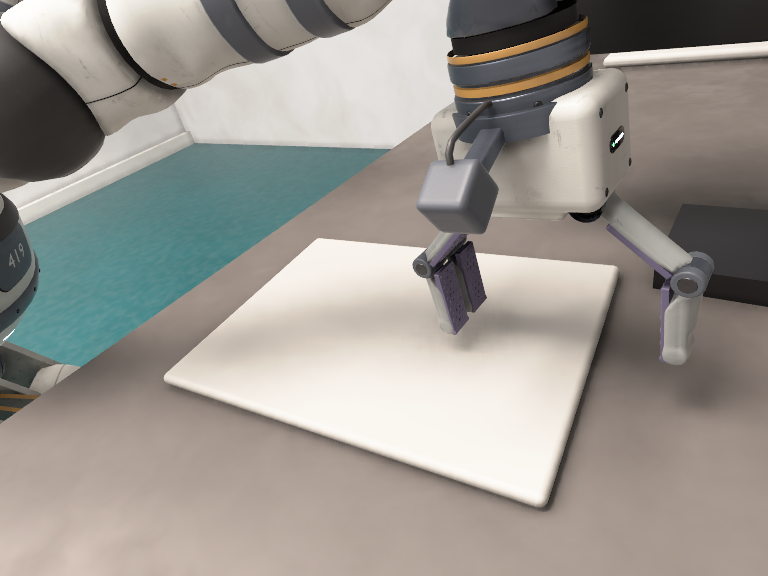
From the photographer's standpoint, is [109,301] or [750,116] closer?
[750,116]

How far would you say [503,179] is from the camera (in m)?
0.251

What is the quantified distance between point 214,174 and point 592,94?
11.681ft

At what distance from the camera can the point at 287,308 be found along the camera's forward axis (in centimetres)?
44.8

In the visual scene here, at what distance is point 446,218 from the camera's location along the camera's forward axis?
21.1cm

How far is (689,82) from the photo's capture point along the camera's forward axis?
73.7 centimetres

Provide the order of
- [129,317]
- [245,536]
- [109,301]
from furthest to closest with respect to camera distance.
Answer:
1. [109,301]
2. [129,317]
3. [245,536]

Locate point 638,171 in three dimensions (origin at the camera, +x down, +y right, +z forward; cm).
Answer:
(-12.3, 26.8, 54.5)

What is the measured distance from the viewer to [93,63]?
0.256 meters

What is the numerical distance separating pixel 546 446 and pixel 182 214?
301.8cm

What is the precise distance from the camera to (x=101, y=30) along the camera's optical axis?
25.0 cm

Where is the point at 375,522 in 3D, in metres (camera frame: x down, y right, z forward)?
(0.125, -0.005, 0.276)

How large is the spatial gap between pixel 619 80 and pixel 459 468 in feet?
0.681

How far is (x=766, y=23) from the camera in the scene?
11.45 inches

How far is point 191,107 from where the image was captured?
160.33 inches

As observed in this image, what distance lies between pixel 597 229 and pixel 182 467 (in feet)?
1.278

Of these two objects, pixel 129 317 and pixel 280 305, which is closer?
pixel 280 305

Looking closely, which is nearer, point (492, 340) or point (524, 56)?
point (524, 56)

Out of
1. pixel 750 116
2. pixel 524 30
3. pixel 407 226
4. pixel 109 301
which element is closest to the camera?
pixel 524 30

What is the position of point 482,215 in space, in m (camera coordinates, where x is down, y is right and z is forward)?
(-0.030, 0.040, 0.210)

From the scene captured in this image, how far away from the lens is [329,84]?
3158mm

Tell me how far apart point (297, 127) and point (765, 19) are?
346.4cm

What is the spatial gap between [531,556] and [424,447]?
0.258 ft
